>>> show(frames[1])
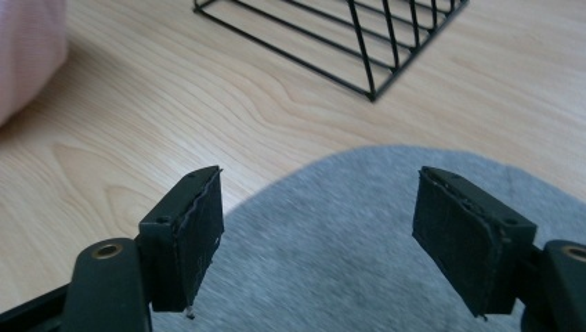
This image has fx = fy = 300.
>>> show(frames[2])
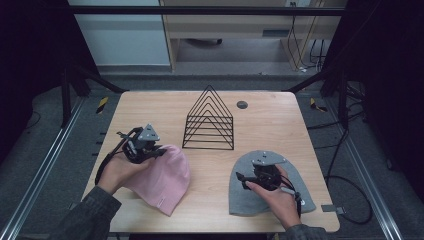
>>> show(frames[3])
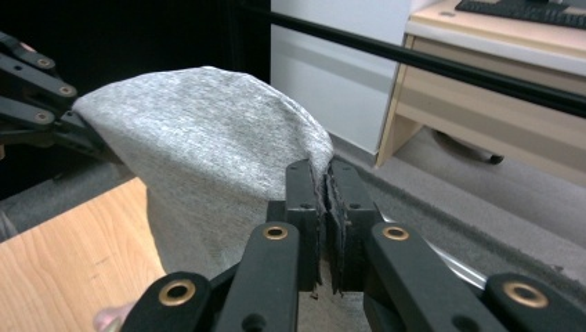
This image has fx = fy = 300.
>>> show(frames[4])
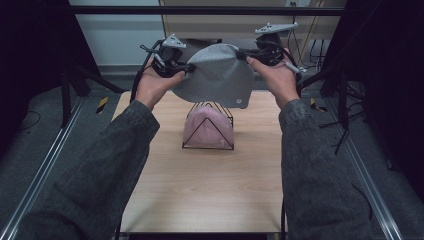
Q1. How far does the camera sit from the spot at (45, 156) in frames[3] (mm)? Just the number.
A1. 1297

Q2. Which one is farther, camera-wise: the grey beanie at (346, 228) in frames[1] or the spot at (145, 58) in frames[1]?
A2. spot at (145, 58) in frames[1]

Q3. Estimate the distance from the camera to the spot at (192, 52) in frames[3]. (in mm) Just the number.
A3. 1423

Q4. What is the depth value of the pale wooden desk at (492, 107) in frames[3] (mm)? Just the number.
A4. 1074

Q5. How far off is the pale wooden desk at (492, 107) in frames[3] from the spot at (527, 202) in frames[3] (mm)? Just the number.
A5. 591

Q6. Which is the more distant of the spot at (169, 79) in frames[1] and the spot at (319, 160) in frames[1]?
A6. spot at (169, 79) in frames[1]

